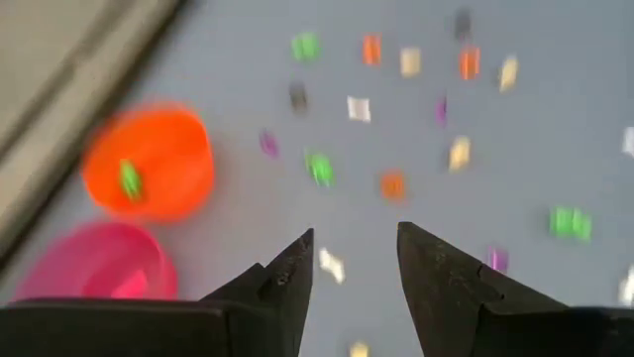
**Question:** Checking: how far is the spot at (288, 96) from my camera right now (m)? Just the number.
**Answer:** 0.371

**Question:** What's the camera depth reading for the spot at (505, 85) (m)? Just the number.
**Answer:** 0.360

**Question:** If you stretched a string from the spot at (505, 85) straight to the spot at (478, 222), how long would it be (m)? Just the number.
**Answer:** 0.171

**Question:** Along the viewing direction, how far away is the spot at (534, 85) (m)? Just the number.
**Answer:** 0.358

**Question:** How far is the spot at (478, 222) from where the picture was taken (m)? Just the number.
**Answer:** 0.299

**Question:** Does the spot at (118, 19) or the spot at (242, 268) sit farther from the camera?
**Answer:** spot at (118, 19)

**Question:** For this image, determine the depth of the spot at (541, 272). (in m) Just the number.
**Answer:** 0.278

